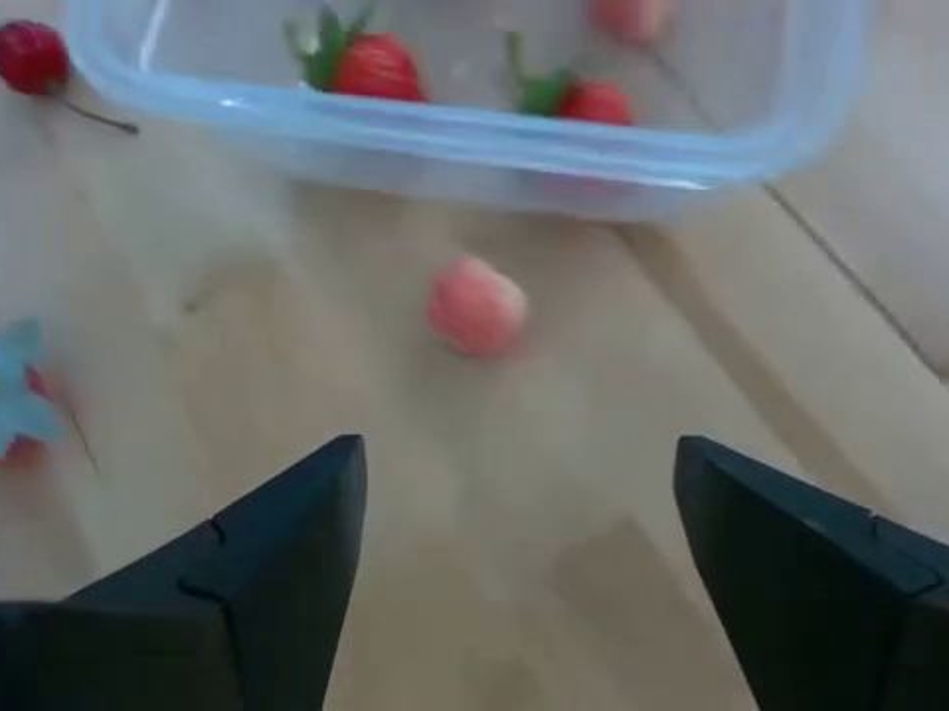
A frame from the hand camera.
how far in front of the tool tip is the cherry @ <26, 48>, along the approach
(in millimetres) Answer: About 135 millimetres
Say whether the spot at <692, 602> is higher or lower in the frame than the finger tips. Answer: Lower
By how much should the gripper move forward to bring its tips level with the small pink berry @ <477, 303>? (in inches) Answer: About 2.5 inches
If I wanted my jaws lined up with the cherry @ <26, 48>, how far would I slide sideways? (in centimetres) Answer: 15.9 centimetres to the left
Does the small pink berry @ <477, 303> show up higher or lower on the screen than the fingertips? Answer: Higher
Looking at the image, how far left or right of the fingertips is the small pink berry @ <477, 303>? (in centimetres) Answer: 1.1 centimetres to the left
